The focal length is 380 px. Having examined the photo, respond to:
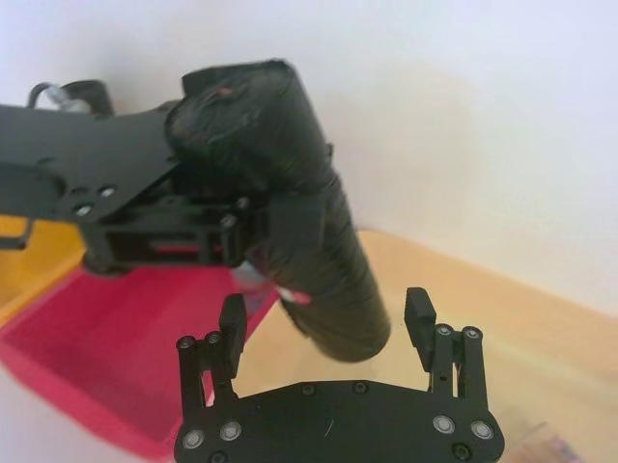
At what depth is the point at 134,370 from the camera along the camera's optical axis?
34.4 centimetres

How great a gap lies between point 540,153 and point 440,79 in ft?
0.275

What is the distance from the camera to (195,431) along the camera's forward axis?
88mm

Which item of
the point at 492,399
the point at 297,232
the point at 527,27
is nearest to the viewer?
the point at 297,232

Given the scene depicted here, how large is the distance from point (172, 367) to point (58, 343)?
10.2cm

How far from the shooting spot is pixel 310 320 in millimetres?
184

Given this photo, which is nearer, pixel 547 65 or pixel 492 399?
pixel 547 65

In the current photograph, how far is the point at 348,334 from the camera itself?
0.633ft

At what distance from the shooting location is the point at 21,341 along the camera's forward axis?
0.990 ft

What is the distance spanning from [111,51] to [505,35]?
385 mm

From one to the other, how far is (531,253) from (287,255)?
238 mm

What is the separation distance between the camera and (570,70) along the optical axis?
0.716 feet

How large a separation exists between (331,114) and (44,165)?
22.9 cm

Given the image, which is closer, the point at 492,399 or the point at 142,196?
the point at 142,196

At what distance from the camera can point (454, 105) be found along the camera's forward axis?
10.38 inches

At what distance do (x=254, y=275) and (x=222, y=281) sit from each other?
10.1 centimetres

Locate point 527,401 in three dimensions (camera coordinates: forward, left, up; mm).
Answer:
(314, -181, -143)

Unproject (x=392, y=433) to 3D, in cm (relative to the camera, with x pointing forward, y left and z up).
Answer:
(8.4, -1.8, -4.5)

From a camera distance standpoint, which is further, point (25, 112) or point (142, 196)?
point (25, 112)

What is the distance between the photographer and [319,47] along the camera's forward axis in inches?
11.48

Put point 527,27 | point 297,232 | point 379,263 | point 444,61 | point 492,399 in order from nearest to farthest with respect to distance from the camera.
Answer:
point 297,232 → point 527,27 → point 444,61 → point 492,399 → point 379,263

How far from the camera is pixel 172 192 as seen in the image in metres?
0.144

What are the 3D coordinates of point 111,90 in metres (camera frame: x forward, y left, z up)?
(0.444, 0.235, 0.167)
